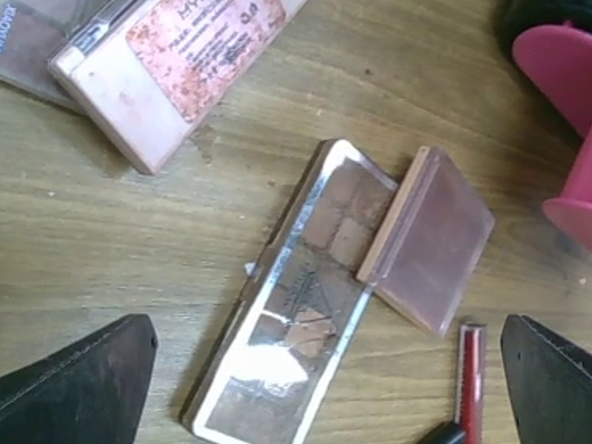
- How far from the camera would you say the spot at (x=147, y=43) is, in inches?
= 7.7
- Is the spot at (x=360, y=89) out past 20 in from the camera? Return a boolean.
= false
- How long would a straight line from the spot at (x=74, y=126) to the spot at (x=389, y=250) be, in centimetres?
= 12.9
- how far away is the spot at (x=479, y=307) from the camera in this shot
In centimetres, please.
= 32.4
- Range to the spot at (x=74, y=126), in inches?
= 8.4
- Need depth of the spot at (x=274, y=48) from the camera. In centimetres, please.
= 25.0
